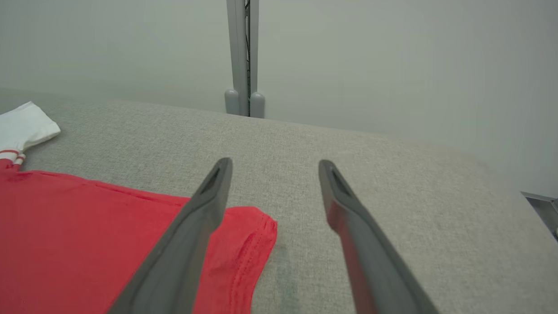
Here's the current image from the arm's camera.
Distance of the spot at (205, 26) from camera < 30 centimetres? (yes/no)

no

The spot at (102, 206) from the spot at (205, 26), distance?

43 centimetres

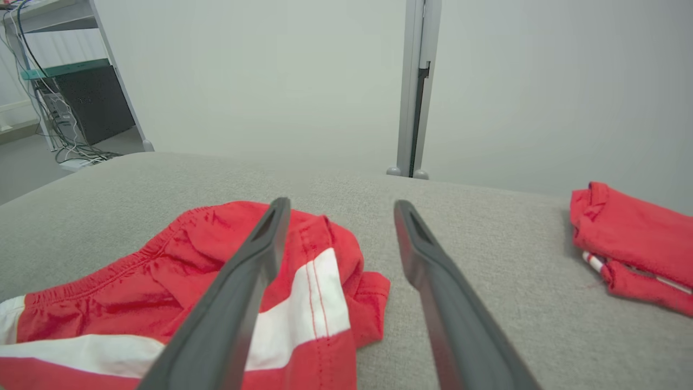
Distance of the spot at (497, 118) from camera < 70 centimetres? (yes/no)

yes

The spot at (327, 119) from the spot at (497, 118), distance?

40 centimetres

